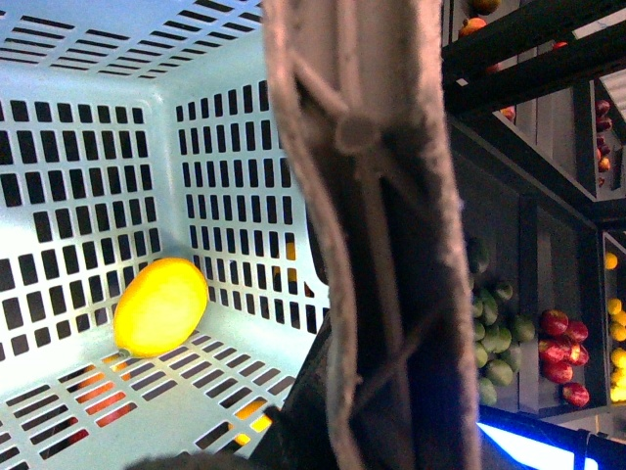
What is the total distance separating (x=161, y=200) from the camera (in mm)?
330

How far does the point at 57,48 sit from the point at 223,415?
236 millimetres

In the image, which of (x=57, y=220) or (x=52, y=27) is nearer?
(x=52, y=27)

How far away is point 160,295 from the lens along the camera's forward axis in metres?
0.29

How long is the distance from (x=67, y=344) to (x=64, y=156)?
0.452 ft

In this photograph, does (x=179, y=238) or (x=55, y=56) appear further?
(x=179, y=238)

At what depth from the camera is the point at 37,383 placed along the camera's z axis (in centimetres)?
27.3

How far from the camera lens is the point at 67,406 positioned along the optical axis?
25.3 centimetres

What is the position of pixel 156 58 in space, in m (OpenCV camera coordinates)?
(-0.101, -0.118, 0.252)

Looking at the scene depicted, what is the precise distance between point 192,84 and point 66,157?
0.10m

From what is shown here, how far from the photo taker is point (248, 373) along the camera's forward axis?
11.26 inches

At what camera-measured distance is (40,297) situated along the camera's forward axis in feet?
0.91

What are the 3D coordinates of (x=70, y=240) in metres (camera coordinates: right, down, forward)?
(-0.176, 0.000, 0.282)

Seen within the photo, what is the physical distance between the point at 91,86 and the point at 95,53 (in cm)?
5.7

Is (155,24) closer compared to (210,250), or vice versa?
(155,24)

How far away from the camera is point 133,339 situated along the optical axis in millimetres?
285

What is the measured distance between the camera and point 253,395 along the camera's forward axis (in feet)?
0.86
